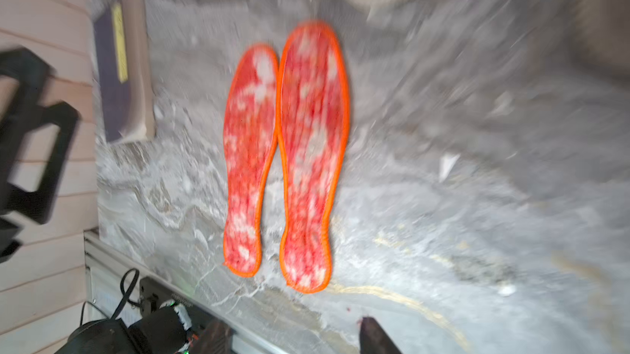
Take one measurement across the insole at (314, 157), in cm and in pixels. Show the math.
True size ≈ 6.4 cm
Endpoints: (281, 157), (343, 157)
Apparent size = 343 − 281 = 62 px
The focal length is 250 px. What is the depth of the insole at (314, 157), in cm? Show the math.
Depth = focal length × true size ÷ apparent size = 250 × 6.4 ÷ 62 = 25.8 cm
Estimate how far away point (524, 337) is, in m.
0.188
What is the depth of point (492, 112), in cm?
18.5
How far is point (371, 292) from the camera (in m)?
0.242
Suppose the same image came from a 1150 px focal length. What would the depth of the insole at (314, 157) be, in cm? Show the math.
Depth = focal length × true size ÷ apparent size = 1150 × 6.4 ÷ 62 = 118.7 cm
